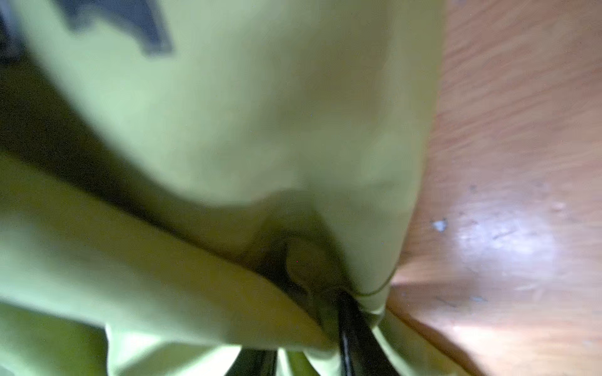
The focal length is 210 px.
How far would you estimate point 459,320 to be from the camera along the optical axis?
80mm

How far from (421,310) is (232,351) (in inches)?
3.60

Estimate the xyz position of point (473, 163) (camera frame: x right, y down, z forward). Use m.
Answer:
(0.050, -0.006, 0.063)

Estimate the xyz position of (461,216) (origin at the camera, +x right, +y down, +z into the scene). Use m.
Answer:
(0.050, 0.009, 0.069)

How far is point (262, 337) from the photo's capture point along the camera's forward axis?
0.06 metres

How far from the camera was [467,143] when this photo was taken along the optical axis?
6.2 centimetres

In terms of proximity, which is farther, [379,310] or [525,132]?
[379,310]

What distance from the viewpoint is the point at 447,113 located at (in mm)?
61

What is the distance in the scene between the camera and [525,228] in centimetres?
6.3

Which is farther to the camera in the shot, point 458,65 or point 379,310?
point 379,310

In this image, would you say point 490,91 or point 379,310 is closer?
point 490,91

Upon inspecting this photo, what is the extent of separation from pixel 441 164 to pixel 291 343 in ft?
0.23

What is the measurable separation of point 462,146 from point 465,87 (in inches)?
0.61

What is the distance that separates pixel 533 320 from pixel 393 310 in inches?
1.74

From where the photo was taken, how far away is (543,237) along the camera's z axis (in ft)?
0.20

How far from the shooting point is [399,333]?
3.43 inches

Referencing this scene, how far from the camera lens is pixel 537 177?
59mm

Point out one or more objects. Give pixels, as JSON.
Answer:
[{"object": "dark logo", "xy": [143, 29]}]
